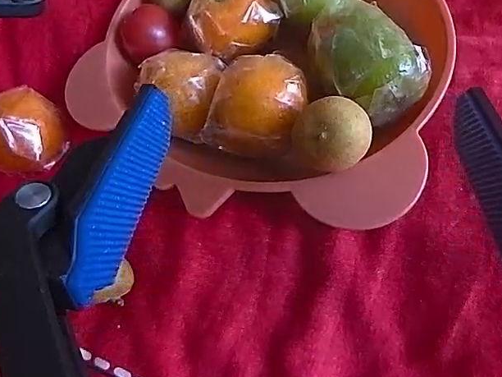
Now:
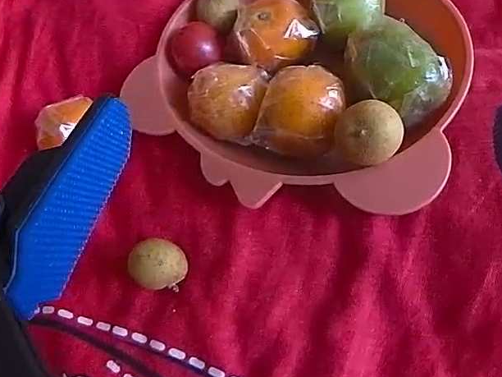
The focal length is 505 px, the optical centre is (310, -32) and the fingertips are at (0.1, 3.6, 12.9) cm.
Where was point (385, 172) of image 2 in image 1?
[351, 180]
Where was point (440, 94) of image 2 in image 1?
[416, 90]
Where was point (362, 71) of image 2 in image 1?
[327, 61]
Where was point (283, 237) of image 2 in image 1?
[237, 249]
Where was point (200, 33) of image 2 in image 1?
[152, 16]
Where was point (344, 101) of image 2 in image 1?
[306, 96]
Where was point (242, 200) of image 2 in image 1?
[189, 208]
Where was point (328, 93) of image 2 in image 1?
[287, 86]
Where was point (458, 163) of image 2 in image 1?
[437, 168]
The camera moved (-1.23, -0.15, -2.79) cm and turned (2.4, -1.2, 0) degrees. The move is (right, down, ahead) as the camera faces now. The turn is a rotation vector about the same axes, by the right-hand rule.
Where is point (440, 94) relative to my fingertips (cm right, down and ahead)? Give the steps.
In image 1: (416, 90)
Lens distortion: too large to triangulate
Depth ≈ 20.0 cm
Right of the camera ≈ 5.4 cm
Down from the camera ≈ 5.2 cm
Offset = (right, down, depth) - fingertips = (5.4, 5.2, 20.0) - (0.1, 3.6, 12.9) = (5.3, 1.6, 7.1) cm
If I closed now, would that point be between the fingertips? no
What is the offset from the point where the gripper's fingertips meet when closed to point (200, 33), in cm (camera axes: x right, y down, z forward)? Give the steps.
In image 1: (152, 16)
Lens distortion: too large to triangulate
Depth ≈ 25.1 cm
Right of the camera = (x - centre x) × depth / focal length = (200 - 310) × 25.1 / 505 = -5.5 cm
Down from the camera = (y - centre y) × depth / focal length = (33 - (-32)) × 25.1 / 505 = 3.2 cm
Offset = (right, down, depth) - fingertips = (-5.5, 3.2, 25.1) - (0.1, 3.6, 12.9) = (-5.6, -0.4, 12.2) cm
If I closed now, would that point be between the fingertips? no
